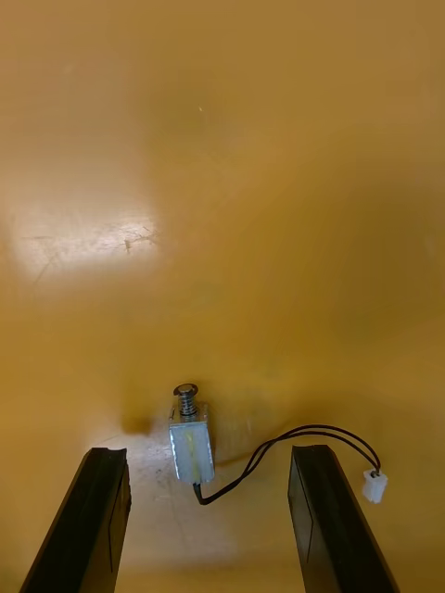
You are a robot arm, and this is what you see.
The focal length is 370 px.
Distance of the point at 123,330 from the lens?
I'd say 108 millimetres.
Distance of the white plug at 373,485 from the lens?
I'd say 111 millimetres.
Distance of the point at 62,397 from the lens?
I'd say 114 millimetres.
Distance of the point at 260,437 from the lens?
I'd say 114 millimetres.
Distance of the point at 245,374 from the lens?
I'd say 109 millimetres.
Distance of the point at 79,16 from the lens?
I'd say 91 millimetres.
